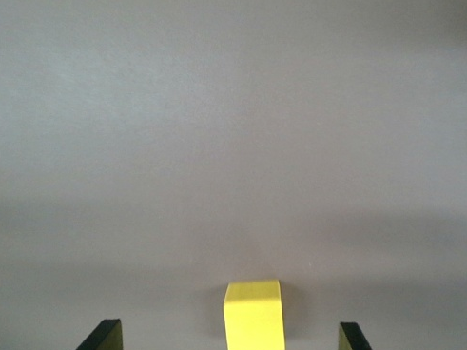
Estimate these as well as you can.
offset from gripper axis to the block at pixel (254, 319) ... 9 millimetres right, 57 millimetres down
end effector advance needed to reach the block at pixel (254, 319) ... 134 millimetres
